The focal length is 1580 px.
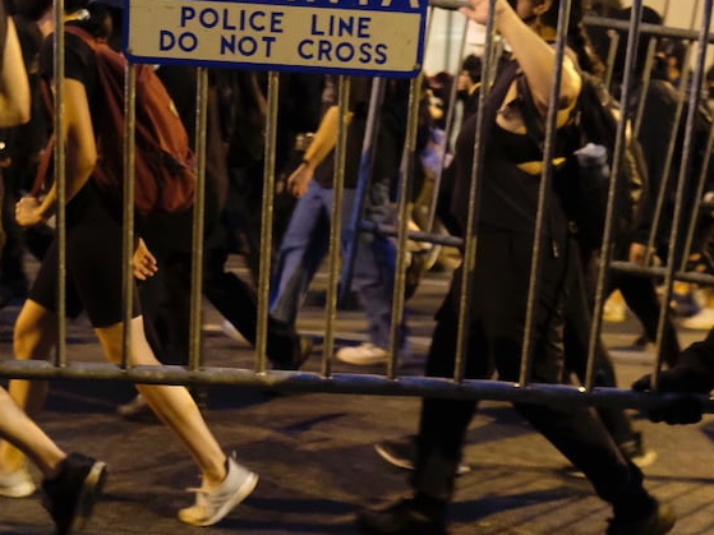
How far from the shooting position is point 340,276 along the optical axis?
27.9 ft

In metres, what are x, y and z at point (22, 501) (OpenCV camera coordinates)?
(-1.20, 0.83, 5.55)

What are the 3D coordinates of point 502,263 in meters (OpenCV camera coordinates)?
(0.46, -0.01, 5.08)

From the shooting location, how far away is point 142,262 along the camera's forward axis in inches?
214

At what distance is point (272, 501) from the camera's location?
580cm

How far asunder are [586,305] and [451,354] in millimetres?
489

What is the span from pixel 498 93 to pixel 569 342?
0.86m

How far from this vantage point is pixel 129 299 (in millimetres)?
4828

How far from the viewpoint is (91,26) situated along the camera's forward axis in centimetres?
544

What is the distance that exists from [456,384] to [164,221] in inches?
54.2

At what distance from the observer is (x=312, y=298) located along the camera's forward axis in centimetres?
1103

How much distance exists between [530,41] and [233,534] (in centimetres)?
193

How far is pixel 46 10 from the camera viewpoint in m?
5.72

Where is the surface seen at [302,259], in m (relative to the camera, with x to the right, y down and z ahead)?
(-0.30, -0.04, 8.59)

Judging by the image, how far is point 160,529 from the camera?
5364 mm

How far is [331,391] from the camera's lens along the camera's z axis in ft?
15.7

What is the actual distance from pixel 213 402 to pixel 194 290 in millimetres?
2580

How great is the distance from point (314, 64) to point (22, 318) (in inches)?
63.0
